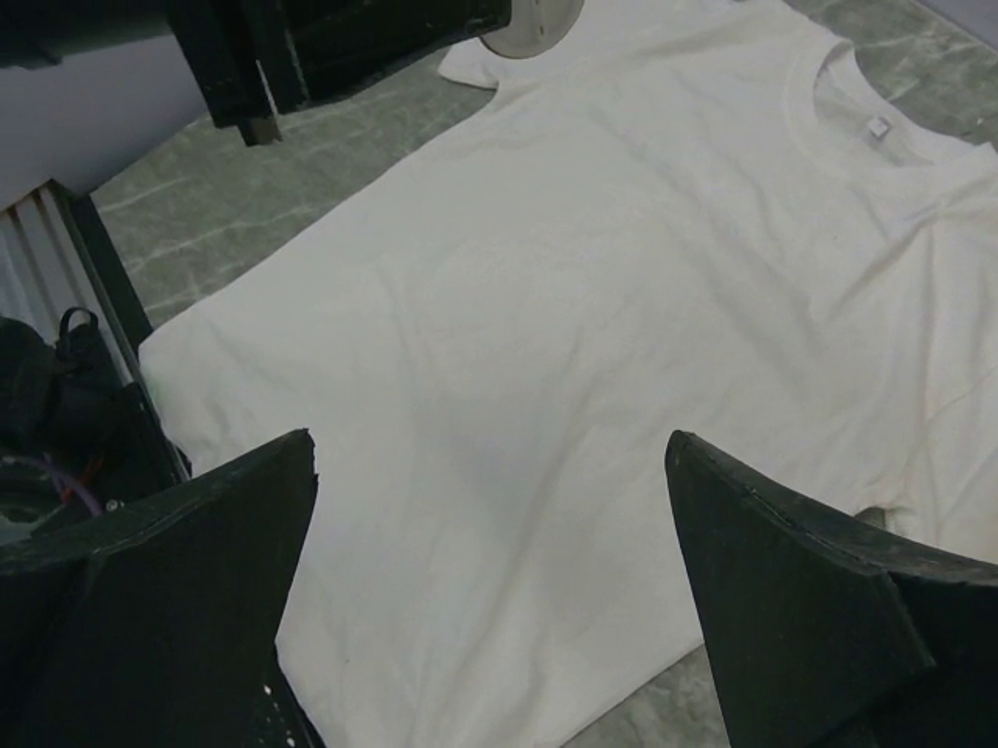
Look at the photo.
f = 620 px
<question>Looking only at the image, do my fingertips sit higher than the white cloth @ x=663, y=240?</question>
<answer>No.</answer>
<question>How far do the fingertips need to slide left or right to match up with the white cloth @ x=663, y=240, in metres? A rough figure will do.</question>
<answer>It comes to 0.12 m right.</answer>
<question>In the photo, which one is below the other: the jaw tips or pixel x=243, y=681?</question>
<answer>Pixel x=243, y=681 appears below the jaw tips in the photo.</answer>
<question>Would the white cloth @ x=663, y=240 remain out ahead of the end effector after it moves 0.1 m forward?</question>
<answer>yes</answer>
